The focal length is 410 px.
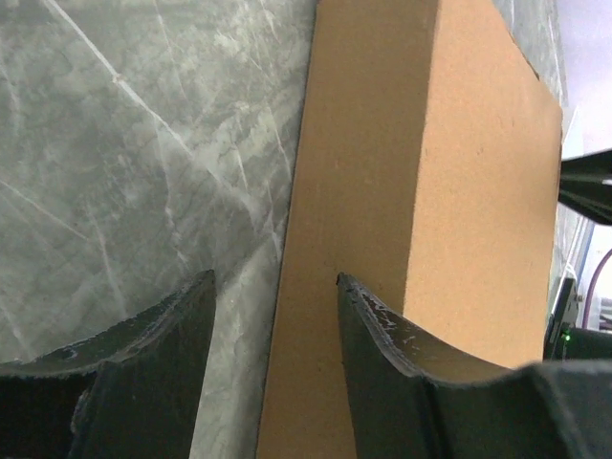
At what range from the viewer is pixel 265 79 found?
169 millimetres

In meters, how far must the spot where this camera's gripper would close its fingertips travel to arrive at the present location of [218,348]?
0.037

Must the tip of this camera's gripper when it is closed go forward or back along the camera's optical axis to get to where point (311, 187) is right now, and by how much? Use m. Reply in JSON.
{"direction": "forward", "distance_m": 0.025}

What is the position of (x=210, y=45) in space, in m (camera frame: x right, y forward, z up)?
(-0.035, 0.149, 0.067)

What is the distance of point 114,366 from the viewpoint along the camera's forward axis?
66 mm

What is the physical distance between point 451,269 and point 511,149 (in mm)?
88

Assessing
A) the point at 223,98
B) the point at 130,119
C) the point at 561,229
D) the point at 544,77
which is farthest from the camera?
the point at 561,229

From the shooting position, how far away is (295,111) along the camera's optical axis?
0.182 metres

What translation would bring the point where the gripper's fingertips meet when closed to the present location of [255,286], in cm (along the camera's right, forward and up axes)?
(-1.0, 2.1, -0.5)

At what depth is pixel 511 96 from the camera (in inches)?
8.40

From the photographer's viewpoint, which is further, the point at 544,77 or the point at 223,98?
the point at 544,77

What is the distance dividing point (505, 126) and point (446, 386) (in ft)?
0.638

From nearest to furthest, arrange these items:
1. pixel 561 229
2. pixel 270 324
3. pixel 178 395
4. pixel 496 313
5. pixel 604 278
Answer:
pixel 178 395 → pixel 270 324 → pixel 496 313 → pixel 561 229 → pixel 604 278

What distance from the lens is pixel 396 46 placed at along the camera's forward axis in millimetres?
158

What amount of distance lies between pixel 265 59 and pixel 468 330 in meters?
0.146

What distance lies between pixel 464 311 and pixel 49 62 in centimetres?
17.6

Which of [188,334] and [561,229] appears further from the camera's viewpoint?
[561,229]

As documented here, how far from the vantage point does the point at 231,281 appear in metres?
0.161

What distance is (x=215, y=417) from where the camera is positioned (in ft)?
0.519

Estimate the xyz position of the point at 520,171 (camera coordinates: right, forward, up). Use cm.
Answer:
(11.7, 22.8, 3.1)

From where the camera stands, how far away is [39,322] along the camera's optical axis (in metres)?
0.112

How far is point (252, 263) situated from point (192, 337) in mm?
61

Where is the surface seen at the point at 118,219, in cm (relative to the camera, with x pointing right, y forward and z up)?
(-5.9, 12.7, 0.3)

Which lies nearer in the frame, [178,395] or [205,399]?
[178,395]

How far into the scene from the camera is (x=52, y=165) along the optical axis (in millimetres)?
113

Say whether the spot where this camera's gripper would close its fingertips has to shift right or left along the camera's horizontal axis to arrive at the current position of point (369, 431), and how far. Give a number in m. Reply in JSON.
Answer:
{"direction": "right", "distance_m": 0.024}

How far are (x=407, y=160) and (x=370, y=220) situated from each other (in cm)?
2.5
